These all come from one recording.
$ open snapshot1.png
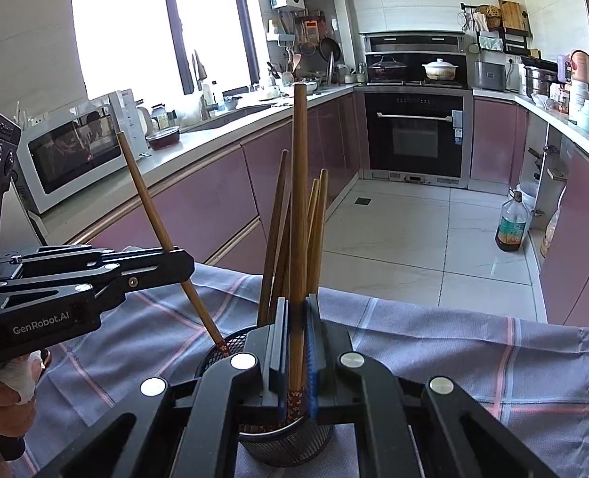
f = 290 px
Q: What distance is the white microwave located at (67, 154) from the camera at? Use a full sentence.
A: In this image, the depth of the white microwave located at (67, 154) is roughly 0.62 m.
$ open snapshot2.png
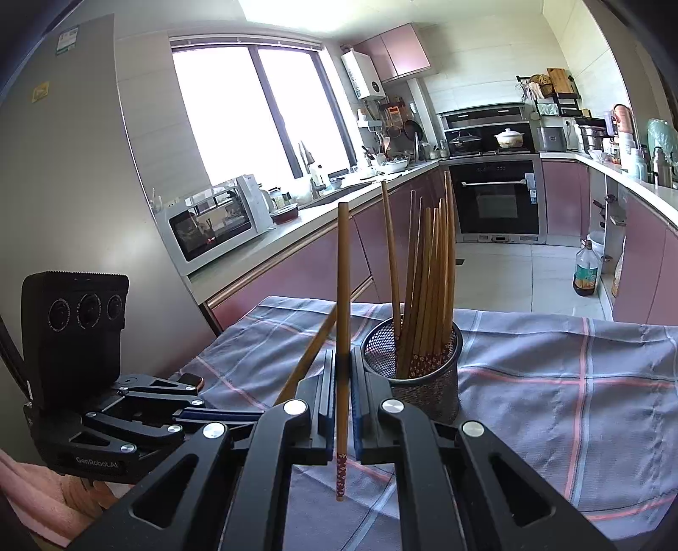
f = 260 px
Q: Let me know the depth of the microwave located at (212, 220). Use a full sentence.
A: The depth of the microwave located at (212, 220) is 0.82 m.
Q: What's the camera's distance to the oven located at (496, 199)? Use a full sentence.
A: From where the picture was taken, the oven located at (496, 199) is about 1.82 m away.
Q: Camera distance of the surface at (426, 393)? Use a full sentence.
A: The camera is separated from the surface at (426, 393) by 0.19 m.
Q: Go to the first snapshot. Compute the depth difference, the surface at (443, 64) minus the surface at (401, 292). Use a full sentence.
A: The depth offset of the surface at (443, 64) relative to the surface at (401, 292) is 0.40 m.
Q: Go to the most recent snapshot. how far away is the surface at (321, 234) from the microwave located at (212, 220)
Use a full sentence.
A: The microwave located at (212, 220) and the surface at (321, 234) are 0.41 m apart.
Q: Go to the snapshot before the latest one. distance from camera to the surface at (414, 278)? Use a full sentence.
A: The camera is separated from the surface at (414, 278) by 1.34 m.
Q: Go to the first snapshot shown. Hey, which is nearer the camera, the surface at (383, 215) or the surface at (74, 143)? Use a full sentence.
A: Of the surface at (383, 215) and the surface at (74, 143), the lower depth value goes to the surface at (74, 143).
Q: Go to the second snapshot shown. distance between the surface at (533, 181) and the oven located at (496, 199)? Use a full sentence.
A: The straight-line distance between the surface at (533, 181) and the oven located at (496, 199) is 0.39 m.
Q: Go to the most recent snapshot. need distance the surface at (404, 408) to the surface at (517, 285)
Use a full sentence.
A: The surface at (517, 285) lies at a distance from the surface at (404, 408) of about 1.80 m.
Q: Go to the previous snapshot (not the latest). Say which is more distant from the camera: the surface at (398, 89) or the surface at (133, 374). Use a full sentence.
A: Between the surface at (133, 374) and the surface at (398, 89), the one that lies farther from the camera is the surface at (398, 89).
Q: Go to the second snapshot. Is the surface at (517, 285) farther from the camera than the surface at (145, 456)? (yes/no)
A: Yes
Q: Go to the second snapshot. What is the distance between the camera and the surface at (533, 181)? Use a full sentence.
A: The estimated depth of the surface at (533, 181) from the camera is 1.51 m.
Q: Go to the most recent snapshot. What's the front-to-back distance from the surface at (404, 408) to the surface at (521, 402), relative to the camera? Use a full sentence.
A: The depth gap between the surface at (404, 408) and the farther surface at (521, 402) is 0.13 m.
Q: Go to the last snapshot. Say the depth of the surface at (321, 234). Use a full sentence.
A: From where the picture was taken, the surface at (321, 234) is about 0.98 m away.
